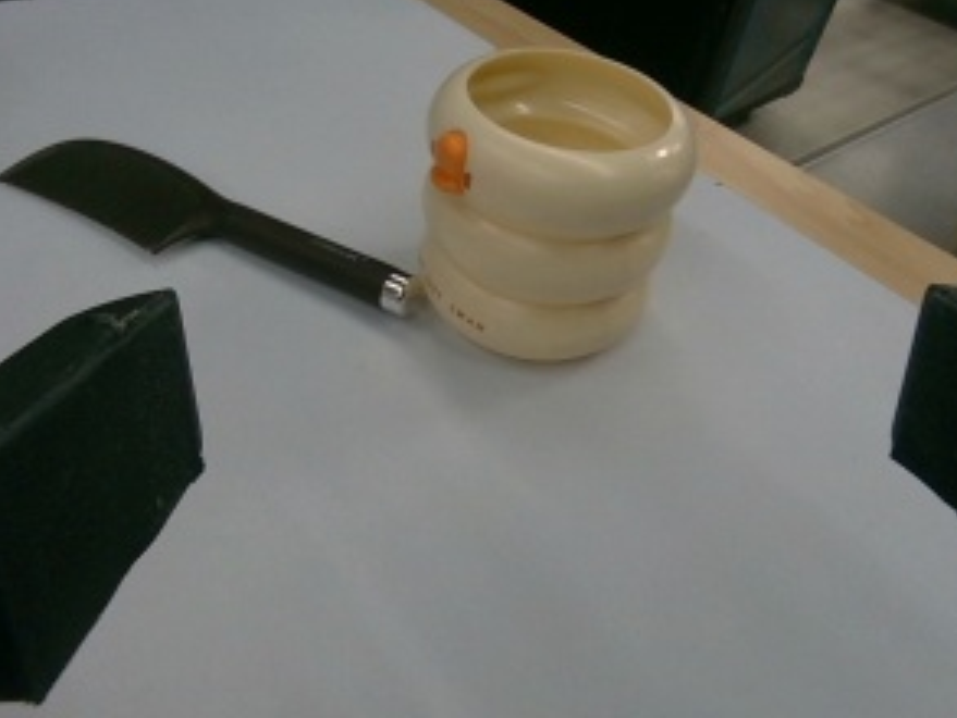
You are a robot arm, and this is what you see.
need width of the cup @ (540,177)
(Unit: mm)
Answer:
Approx. 95 millimeters.
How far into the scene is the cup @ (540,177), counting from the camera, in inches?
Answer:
Approx. 9.2 inches.
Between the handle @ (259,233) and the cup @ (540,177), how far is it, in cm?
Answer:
Approx. 14.8 centimeters.
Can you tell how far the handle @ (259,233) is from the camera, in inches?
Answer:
Approx. 12.5 inches.
